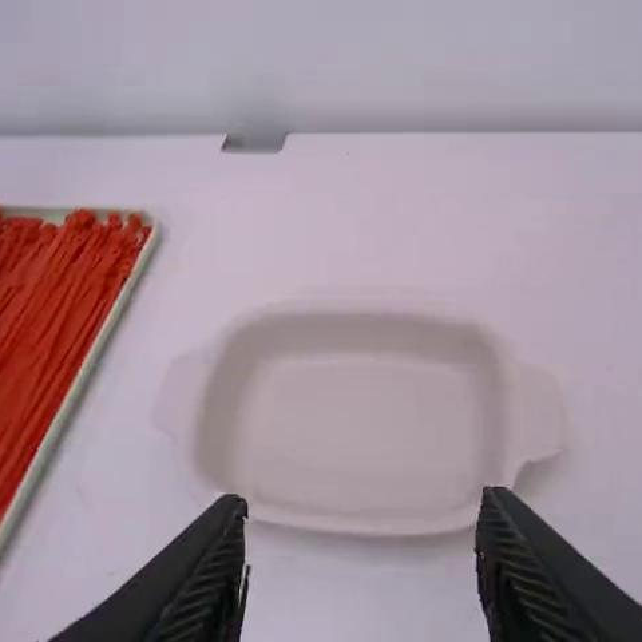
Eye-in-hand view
How far am I from the white dish located at (x=361, y=416), measured at the fingertips?
24.8 cm.

